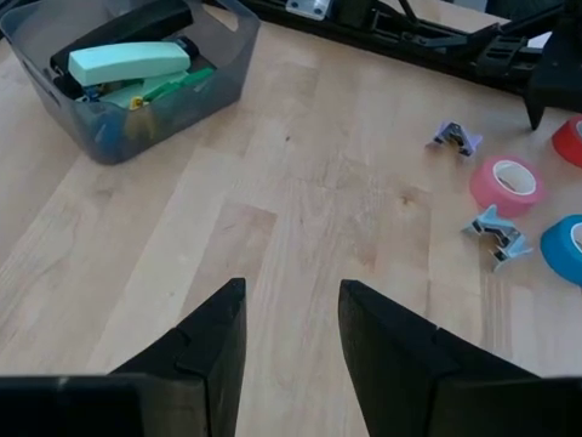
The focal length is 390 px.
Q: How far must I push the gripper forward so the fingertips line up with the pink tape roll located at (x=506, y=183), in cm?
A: The pink tape roll located at (x=506, y=183) is 27.2 cm ahead.
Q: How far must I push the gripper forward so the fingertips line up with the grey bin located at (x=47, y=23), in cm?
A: The grey bin located at (x=47, y=23) is 29.8 cm ahead.
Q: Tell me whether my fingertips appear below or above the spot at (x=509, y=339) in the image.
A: The fingertips appear above the spot at (x=509, y=339) in the image.
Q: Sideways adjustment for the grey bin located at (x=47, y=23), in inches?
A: From here, 7.8 in left.
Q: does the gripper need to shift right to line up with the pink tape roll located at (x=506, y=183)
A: Yes.
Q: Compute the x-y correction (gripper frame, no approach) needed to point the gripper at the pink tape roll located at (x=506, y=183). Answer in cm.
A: The alignment correction needed for the pink tape roll located at (x=506, y=183) in the tool frame is 23.3 cm right and 3.8 cm down.
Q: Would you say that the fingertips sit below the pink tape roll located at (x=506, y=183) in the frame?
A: Yes.
